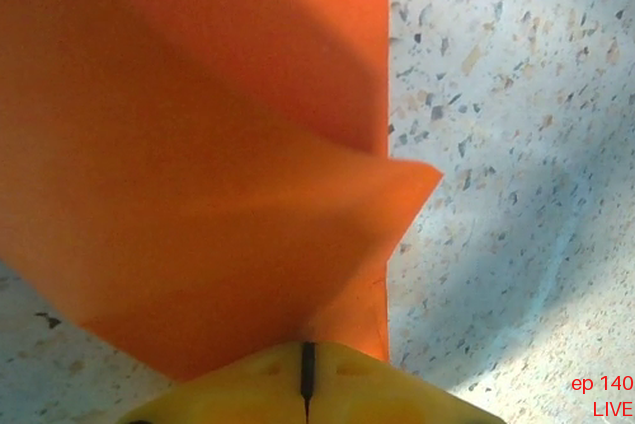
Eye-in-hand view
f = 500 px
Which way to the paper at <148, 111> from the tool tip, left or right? left
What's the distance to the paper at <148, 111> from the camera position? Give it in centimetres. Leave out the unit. 5.9
